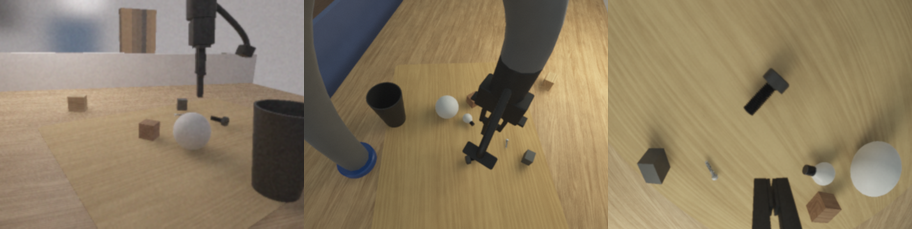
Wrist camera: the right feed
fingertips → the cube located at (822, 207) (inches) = 5.1
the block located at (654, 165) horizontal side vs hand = left
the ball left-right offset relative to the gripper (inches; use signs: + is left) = -4.5
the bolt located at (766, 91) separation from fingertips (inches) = 2.9
